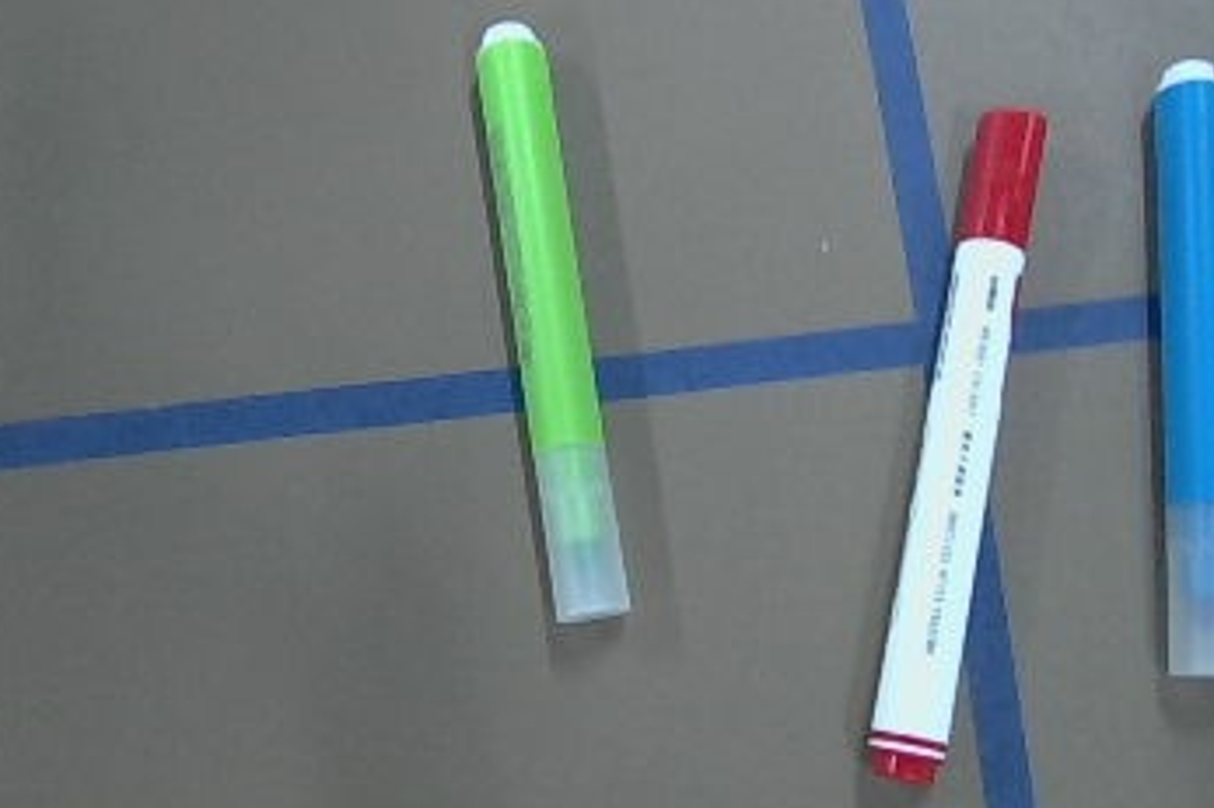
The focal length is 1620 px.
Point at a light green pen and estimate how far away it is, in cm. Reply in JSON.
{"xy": [509, 64], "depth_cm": 35.8}
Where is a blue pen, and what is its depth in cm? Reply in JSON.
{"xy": [1194, 99], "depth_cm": 35.5}
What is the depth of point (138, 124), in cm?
37.0
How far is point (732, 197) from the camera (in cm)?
36.5
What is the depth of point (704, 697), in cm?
33.8
